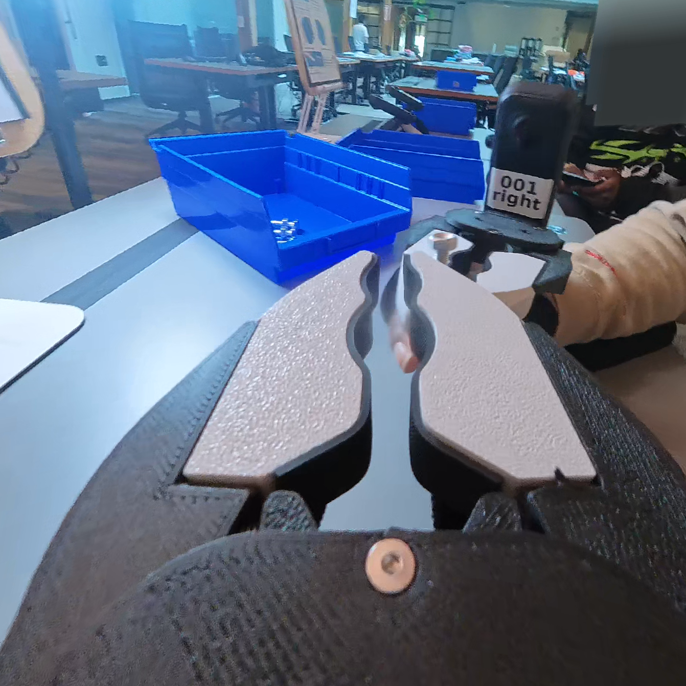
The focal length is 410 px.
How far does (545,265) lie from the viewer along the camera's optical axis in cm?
20.2

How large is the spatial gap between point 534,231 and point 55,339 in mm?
384

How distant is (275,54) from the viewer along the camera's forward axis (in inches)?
136.39

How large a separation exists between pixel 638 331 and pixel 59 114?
2.546 feet

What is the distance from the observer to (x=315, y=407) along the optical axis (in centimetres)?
7.8

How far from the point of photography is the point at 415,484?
0.269m

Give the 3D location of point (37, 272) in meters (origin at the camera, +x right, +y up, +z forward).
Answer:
(-0.316, 0.080, 0.469)

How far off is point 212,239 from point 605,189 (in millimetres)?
846

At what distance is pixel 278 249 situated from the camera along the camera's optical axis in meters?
0.412

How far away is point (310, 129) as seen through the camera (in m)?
1.266

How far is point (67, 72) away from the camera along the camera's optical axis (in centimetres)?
191.1

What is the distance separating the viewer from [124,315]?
0.411m

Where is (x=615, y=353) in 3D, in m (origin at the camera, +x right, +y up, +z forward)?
(0.250, -0.009, 0.353)

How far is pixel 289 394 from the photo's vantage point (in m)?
0.081

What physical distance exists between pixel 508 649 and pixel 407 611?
0.011 metres

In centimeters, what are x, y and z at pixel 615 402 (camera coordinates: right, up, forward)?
(5.1, -1.1, 7.3)

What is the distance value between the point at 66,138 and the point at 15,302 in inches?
13.38

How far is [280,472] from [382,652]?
28mm
